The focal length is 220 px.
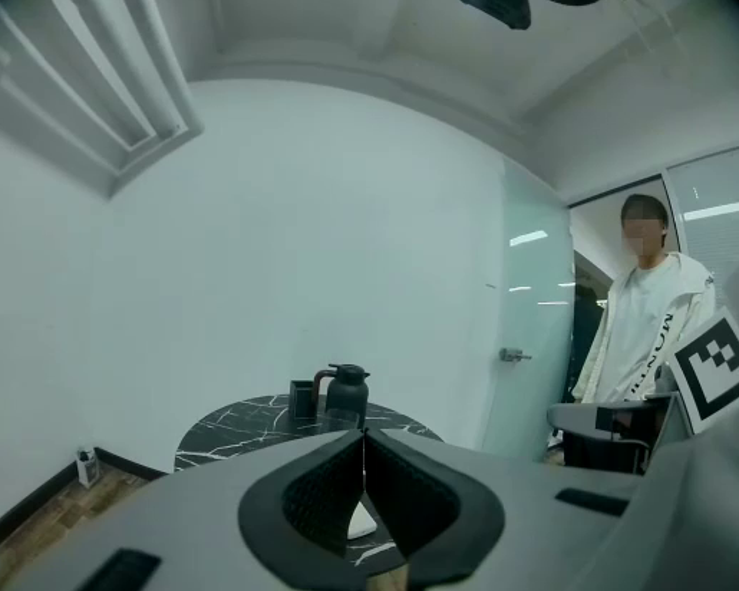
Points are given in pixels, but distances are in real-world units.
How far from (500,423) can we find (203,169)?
2.291 metres

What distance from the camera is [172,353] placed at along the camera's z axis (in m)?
0.788

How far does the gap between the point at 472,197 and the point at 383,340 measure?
1.068 meters

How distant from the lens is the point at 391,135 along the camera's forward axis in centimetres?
117.0

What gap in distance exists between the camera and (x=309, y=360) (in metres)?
0.950

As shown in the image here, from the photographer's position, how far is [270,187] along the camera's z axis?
0.974m

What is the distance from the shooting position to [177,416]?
29.60 inches

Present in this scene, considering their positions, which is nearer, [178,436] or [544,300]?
[178,436]

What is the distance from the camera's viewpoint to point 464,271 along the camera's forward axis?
120.2 centimetres

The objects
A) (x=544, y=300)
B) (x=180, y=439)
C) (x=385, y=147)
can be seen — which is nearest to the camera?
(x=180, y=439)

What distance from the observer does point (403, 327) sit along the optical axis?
1.080m

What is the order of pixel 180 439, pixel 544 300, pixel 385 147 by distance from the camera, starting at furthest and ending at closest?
pixel 544 300 → pixel 385 147 → pixel 180 439

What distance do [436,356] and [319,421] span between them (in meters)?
0.712

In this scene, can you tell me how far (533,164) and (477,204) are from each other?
2.833 ft

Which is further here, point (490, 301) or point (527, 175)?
point (527, 175)

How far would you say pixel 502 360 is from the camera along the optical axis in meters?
1.116

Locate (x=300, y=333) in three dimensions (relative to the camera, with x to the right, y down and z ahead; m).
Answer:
(-0.317, 0.172, 0.953)

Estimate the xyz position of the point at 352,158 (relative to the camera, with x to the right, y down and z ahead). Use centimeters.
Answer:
(-9.0, -74.9, 109.3)

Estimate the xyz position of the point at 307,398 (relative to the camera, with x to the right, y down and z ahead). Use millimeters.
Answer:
(-211, 348, 669)

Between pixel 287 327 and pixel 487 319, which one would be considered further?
pixel 487 319

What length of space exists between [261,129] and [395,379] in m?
1.534

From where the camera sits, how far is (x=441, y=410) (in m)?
1.098

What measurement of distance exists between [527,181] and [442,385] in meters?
1.704
